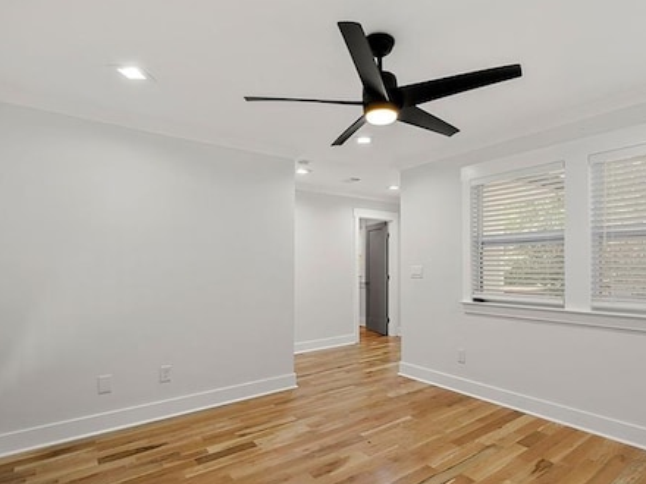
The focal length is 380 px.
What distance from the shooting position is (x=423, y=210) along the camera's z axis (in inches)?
166

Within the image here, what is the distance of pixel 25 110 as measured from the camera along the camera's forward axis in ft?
10.1

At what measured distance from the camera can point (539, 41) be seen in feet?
6.67

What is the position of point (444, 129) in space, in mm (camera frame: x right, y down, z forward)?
(804, -727, 2464)

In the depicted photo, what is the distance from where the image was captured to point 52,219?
3.11m

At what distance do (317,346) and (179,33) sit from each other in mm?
4614

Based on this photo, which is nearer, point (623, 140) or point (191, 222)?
point (623, 140)

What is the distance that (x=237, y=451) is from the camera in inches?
107

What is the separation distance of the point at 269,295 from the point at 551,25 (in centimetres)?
320

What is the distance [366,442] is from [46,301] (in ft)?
8.33

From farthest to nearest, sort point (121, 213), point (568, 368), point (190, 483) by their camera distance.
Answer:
point (121, 213)
point (568, 368)
point (190, 483)

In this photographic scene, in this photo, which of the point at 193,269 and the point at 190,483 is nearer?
the point at 190,483

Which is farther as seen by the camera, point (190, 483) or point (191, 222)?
point (191, 222)

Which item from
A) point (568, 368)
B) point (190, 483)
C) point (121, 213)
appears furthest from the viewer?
point (121, 213)

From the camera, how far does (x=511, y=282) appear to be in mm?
3357

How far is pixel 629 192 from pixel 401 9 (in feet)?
6.95

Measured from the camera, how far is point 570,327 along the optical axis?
282cm

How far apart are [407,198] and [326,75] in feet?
7.31

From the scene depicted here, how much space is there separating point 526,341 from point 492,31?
8.07 ft

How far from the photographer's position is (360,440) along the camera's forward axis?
274cm

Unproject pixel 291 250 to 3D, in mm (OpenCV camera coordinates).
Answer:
(-299, 97, 4131)

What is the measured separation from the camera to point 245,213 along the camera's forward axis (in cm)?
394

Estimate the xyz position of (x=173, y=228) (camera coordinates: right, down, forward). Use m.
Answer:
(-1.26, -0.11, 3.57)
